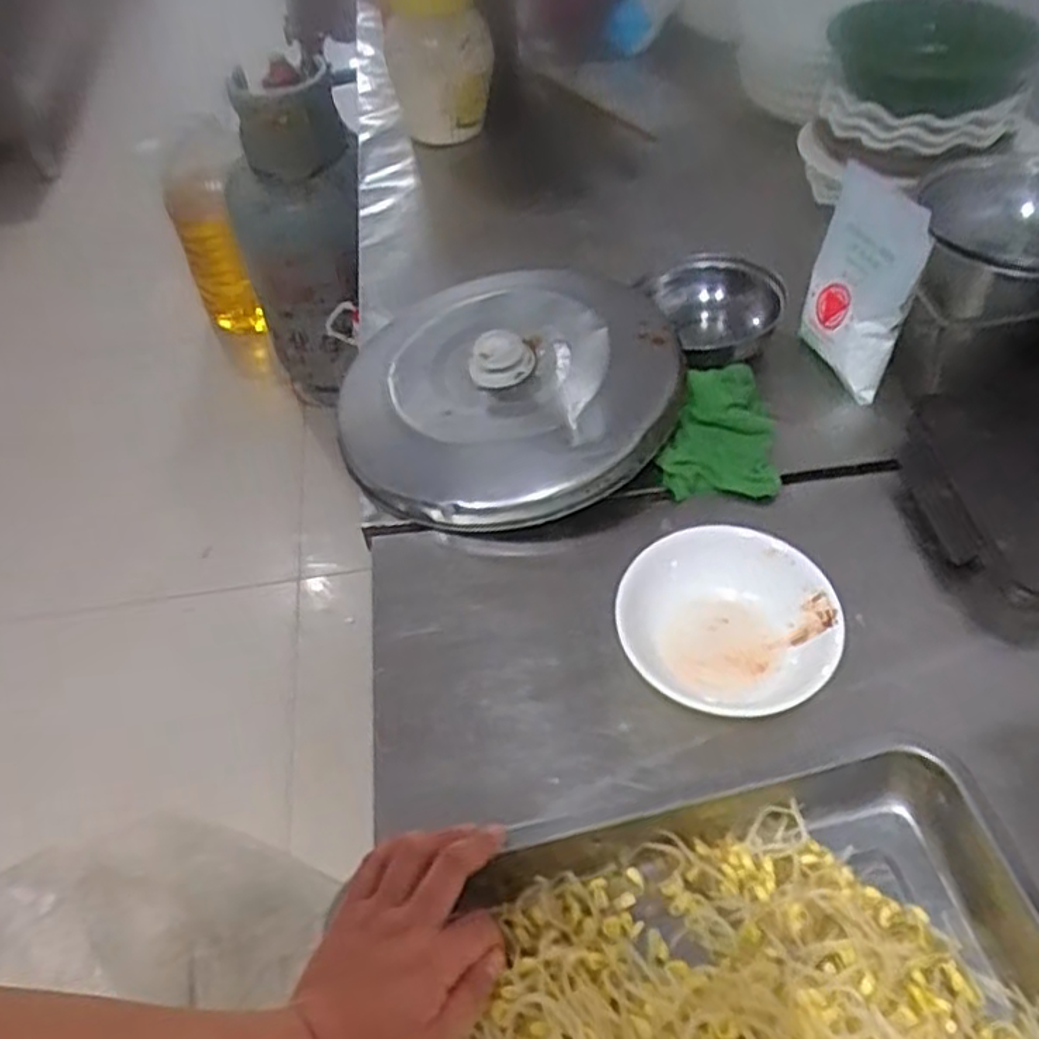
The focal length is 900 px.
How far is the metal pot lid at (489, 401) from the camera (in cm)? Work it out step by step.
Endpoints: (338, 401), (680, 401)
True size ≈ 31.0 cm
Apparent size = 680 - 338 = 342 px
Distance = focal length · true size / apparent size = 900 · 31.0 / 342 = 81.6 cm
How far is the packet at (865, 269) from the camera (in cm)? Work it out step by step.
Endpoints: (898, 187), (835, 375)
True size ≈ 18.3 cm
Apparent size = √((898 - 835)² + (375 - 187)²) = 198 px
Distance = focal length · true size / apparent size = 900 · 18.3 / 198 = 83.2 cm
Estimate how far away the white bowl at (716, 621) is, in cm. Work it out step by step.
Endpoints: (614, 621), (844, 621)
True size ≈ 16.5 cm
Apparent size = 844 - 614 = 230 px
Distance = focal length · true size / apparent size = 900 · 16.5 / 230 = 64.6 cm
